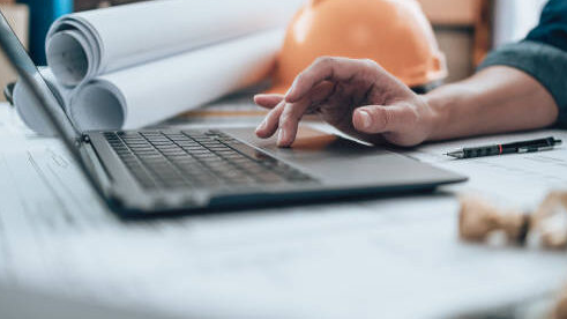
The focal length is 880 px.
**Question:** Farther one, the laptop keyboard @ (199, 161) or the orange hard hat @ (362, 32)? Format: JSON
**Answer:** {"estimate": "orange hard hat"}

**Question:** Farther one, the rolled blueprint @ (169, 27) or the pen @ (506, 148)? Format: JSON
**Answer:** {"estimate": "rolled blueprint"}

